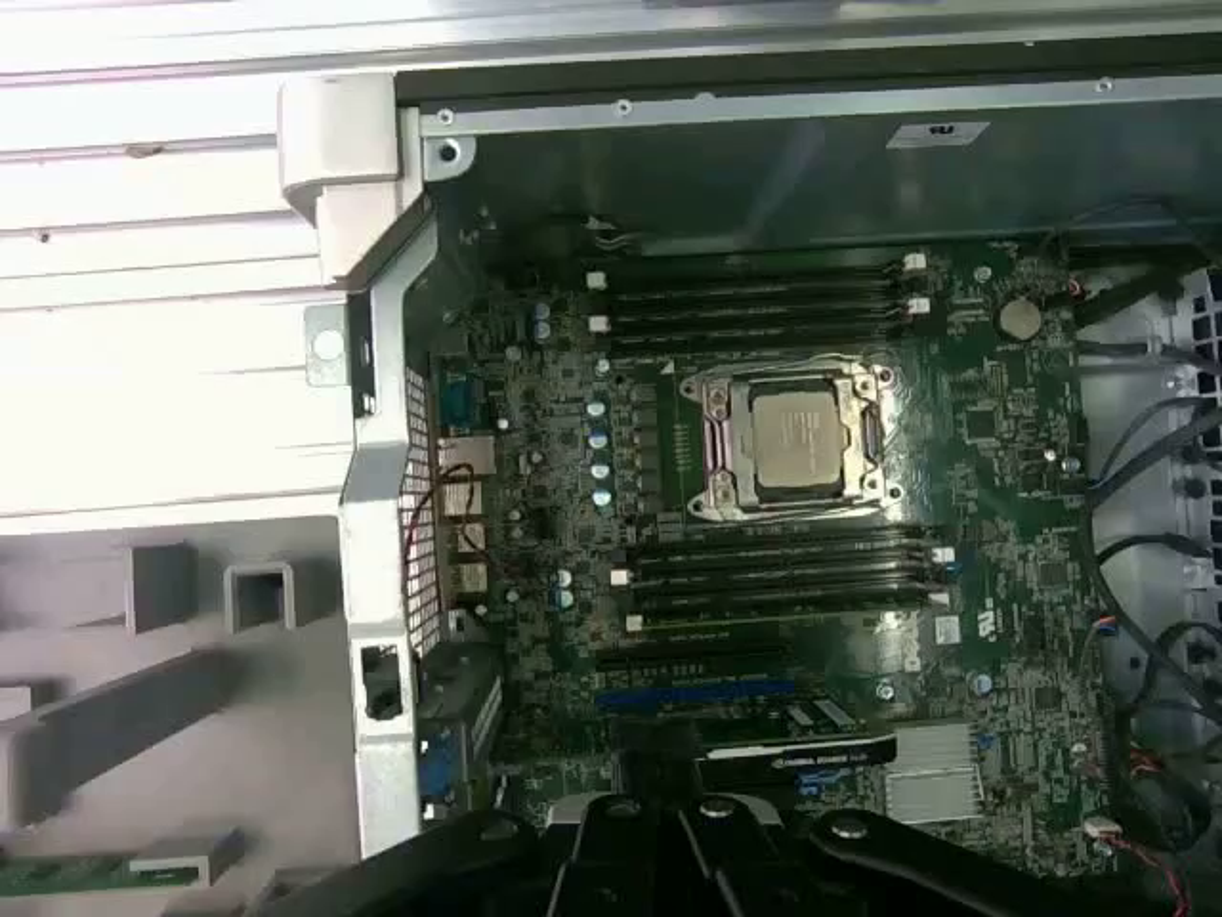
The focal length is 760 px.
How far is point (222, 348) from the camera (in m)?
0.373
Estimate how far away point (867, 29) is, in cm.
38.0
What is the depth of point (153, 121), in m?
0.376
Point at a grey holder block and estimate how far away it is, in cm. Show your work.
Pixel: (159, 574)
Edges: (161, 547), (161, 625)
Span in the image = 625 − 547 = 78 px
True span ≈ 3.6 cm
Distance = focal length × true span ÷ span in the image = 760 × 3.6 ÷ 78 = 35.1 cm
